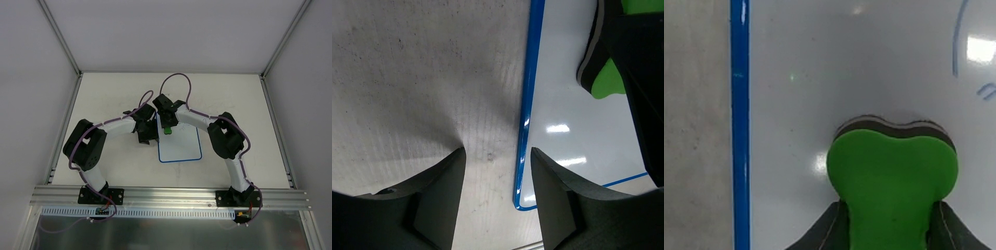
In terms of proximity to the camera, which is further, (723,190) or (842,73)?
(723,190)

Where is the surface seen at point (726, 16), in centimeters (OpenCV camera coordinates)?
(-3.2, -3.5, 15.5)

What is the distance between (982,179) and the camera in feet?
0.518

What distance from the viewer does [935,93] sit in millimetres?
151

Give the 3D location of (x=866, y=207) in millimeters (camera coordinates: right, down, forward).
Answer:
(11, 26, 141)

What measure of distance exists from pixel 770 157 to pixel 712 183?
0.024 meters

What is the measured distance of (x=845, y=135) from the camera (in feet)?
0.465

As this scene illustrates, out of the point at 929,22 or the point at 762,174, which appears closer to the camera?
the point at 929,22

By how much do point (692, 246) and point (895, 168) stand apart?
0.092 metres

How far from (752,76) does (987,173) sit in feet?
0.287

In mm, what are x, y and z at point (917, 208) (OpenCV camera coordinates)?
(28, 26, 141)

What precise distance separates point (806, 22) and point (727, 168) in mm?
60

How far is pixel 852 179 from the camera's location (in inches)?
5.47

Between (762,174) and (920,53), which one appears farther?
(762,174)

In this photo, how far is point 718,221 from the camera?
0.584 feet

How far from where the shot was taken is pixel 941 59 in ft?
0.484

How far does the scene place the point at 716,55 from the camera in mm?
159

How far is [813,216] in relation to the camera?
0.173m

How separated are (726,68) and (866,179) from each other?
0.200ft

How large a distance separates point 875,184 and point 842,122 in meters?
0.030

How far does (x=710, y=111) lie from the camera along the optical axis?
0.164 metres
